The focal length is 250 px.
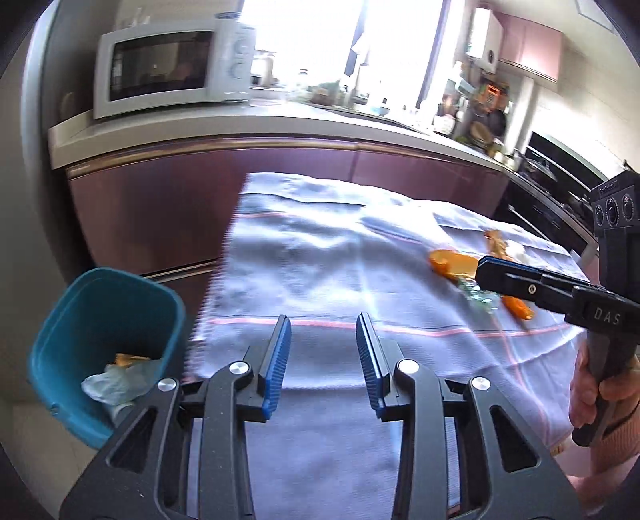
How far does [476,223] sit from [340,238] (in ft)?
1.024

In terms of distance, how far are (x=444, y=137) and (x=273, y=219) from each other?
1.566 m

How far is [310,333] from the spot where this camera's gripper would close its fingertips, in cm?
4.3

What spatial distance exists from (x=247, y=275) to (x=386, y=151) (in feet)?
2.099

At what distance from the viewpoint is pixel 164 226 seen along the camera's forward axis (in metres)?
0.462

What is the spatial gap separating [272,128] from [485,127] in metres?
2.044

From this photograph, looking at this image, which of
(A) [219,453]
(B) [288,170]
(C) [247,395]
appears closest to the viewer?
(A) [219,453]

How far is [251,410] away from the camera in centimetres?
6.3

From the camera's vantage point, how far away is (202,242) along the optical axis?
54.5 cm

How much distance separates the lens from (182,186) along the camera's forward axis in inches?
17.15

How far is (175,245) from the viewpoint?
0.506 metres

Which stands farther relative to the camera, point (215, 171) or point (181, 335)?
point (215, 171)

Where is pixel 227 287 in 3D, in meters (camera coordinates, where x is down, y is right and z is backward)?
(0.024, -0.078, -0.191)

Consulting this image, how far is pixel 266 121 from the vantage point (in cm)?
44.6

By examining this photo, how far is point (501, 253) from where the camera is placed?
0.966 ft

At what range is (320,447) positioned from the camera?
0.112 m

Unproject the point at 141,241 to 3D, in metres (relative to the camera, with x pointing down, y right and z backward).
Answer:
(-0.038, -0.409, -0.446)

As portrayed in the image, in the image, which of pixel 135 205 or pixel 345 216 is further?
pixel 135 205

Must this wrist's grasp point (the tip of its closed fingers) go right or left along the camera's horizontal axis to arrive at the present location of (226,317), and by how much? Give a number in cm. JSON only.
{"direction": "left", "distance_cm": 7.1}

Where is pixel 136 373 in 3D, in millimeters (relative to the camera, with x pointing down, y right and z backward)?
(161, -261, -244)

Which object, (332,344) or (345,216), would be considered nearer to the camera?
(332,344)

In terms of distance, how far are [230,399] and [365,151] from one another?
0.690 m

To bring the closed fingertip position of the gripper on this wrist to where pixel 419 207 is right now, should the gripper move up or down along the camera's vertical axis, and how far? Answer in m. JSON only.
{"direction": "up", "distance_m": 0.112}

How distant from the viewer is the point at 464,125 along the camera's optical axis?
1.566 metres

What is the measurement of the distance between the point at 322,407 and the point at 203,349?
0.087 m

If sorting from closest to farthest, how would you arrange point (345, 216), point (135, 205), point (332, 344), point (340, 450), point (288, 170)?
1. point (340, 450)
2. point (332, 344)
3. point (345, 216)
4. point (135, 205)
5. point (288, 170)

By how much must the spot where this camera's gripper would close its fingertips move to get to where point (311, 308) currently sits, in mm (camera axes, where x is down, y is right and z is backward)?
(4, -8, -59)
